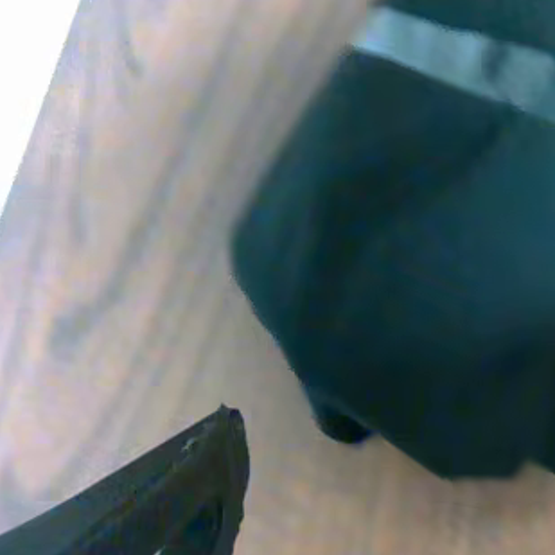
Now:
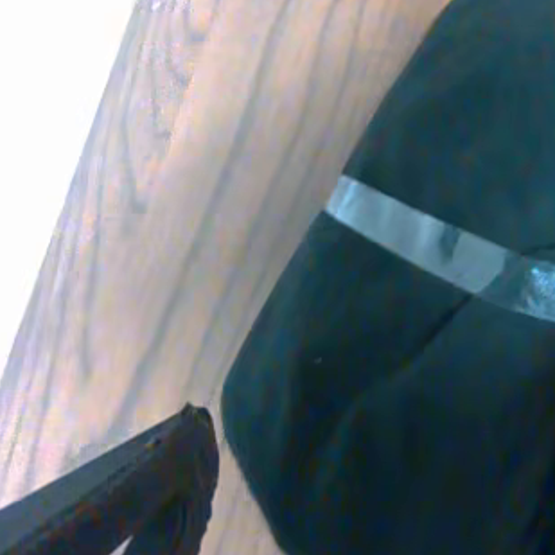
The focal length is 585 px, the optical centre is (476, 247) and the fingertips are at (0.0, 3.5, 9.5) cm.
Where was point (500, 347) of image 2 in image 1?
[545, 168]
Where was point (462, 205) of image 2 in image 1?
[513, 15]
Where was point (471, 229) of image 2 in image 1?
[521, 40]
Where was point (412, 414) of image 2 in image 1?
[443, 241]
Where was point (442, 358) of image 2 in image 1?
[480, 180]
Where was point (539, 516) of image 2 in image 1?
out of view
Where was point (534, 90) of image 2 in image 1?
out of view
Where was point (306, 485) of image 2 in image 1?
[327, 317]
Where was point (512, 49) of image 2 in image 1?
out of view
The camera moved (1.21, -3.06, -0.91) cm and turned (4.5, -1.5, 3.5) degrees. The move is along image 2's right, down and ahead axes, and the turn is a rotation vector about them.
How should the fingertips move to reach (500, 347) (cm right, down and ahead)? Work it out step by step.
Match in image 1: (545, 168)
Lens distortion: small
Corrected for the turn = (545, 168) rotated by (-4.5, 1.5, -3.5) degrees = (556, 210)
Shift in y = 210 - 347 = -137 px
Pixels from centre = 210 - 247 = -37 px
Depth = (focal length * move down - pixels from centre * move ahead) / shift = (585 * (-3.06) - (-37) * (-0.91)) / (-137) = (-1790.1 - 33.67) / (-137) = -1823.77 / (-137) = 13.3 cm
Right of the camera = (x - centre x) * depth / focal length = (500 - 476) * 13.3 / 585 = 0.5 cm
Down from the camera = (y - centre y) * depth / focal length = (347 - 247) * 13.3 / 585 = 2.3 cm
From the fingertips = (right, down, depth) - fingertips = (0.5, 2.3, 13.3) - (0.0, 3.5, 9.5) = (0.5, -1.2, 3.8) cm
If I closed now, would that point be between the fingertips? no
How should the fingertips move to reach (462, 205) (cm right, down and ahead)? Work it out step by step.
Match in image 1: (513, 15)
Lens distortion: small
Corrected for the turn = (513, 15) rotated by (-4.5, 1.5, -3.5) degrees = (515, 64)
Shift in y = 64 - 205 = -141 px
Pixels from centre = 64 - 247 = -183 px
Depth = (focal length * move down - pixels from centre * move ahead) / shift = (585 * (-3.06) - (-183) * (-0.91)) / (-141) = (-1790.1 - 166.53) / (-141) = -1956.63 / (-141) = 13.9 cm
Right of the camera = (x - centre x) * depth / focal length = (462 - 476) * 13.9 / 585 = -0.3 cm
Down from the camera = (y - centre y) * depth / focal length = (205 - 247) * 13.9 / 585 = -1.0 cm
From the fingertips = (right, down, depth) - fingertips = (-0.3, -1.0, 13.9) - (0.0, 3.5, 9.5) = (-0.3, -4.5, 4.4) cm
If I closed now, would that point be between the fingertips? no
